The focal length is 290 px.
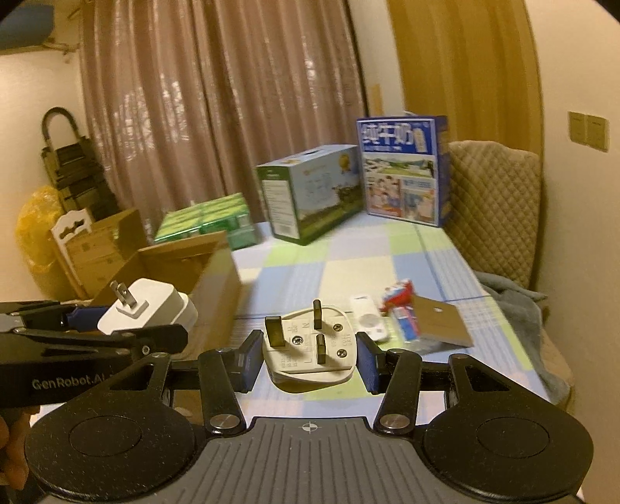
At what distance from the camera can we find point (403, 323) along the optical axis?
1.271ft

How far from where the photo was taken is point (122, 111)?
4.648ft

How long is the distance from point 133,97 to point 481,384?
2095 millimetres

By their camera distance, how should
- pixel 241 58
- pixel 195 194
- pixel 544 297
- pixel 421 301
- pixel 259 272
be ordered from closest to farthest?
1. pixel 421 301
2. pixel 259 272
3. pixel 544 297
4. pixel 241 58
5. pixel 195 194

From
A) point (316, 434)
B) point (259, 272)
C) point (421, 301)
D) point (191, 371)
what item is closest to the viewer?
point (316, 434)

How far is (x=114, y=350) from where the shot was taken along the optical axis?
11.0cm

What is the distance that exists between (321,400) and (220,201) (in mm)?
718

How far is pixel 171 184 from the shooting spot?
1698mm

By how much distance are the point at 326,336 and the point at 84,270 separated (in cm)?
157.6

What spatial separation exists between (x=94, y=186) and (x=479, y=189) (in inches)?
89.66

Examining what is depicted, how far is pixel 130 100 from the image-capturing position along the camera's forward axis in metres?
1.379

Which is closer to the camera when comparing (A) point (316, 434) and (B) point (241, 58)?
(A) point (316, 434)

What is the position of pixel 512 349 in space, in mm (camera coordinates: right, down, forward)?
(286, 115, 327)

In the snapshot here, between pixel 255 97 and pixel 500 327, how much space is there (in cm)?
163.0

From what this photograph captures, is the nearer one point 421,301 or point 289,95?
point 421,301

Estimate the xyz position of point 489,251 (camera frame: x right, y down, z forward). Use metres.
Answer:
(0.570, -0.055, 0.793)

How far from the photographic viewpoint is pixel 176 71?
130.7cm

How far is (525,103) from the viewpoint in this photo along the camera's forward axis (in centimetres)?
61.1

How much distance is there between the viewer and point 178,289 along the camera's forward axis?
59.3 cm

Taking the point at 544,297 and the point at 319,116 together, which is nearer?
the point at 544,297

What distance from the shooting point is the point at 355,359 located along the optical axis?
123mm

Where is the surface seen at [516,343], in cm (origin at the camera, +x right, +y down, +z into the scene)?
(30.0, 10.9, 33.3)

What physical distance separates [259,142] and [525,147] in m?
1.360
